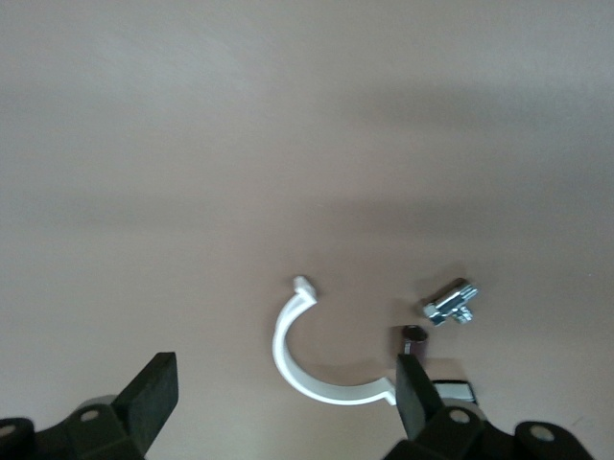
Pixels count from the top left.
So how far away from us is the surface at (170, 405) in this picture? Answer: 144mm.
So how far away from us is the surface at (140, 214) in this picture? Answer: 388mm.
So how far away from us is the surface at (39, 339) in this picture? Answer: 457mm.
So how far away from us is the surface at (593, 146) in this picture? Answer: 345mm.
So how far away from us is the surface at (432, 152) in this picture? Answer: 352mm.
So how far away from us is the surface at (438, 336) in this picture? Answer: 433mm.
